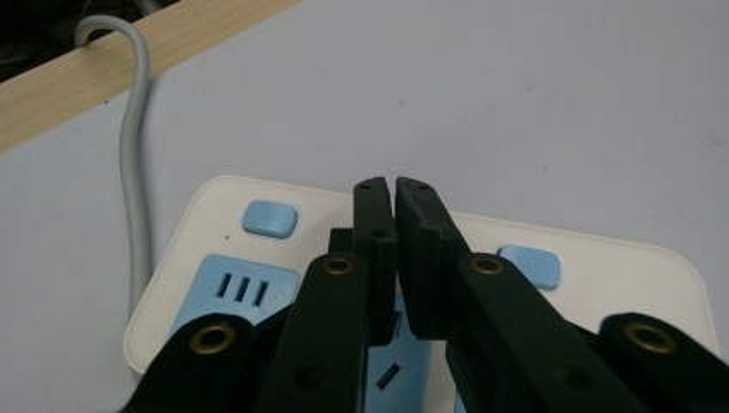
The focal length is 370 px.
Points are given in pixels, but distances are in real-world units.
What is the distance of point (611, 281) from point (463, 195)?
65mm

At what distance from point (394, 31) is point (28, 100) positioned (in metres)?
0.239

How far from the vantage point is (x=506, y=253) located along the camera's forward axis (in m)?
0.114

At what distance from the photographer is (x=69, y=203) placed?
17.3cm

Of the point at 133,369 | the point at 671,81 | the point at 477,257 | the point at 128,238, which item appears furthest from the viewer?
the point at 671,81

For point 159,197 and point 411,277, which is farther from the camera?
point 159,197

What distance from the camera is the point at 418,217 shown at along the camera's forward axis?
8.5 cm

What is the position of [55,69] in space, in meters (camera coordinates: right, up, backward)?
(-0.212, 0.094, -0.254)

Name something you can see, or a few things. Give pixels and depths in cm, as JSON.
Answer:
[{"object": "blue button", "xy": [269, 217], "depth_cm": 12.6}, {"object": "strip", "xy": [619, 276], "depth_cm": 11.1}]

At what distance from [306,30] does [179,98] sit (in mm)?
84

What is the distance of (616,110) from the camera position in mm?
178

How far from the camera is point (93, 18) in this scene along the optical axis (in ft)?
0.722

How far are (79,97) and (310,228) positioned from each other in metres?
0.214

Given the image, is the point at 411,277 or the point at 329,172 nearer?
the point at 411,277

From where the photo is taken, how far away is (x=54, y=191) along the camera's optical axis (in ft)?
0.579

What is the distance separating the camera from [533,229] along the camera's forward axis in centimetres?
11.9

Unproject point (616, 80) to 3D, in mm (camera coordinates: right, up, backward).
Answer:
(128, 64, -188)

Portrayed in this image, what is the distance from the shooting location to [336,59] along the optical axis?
0.686 ft
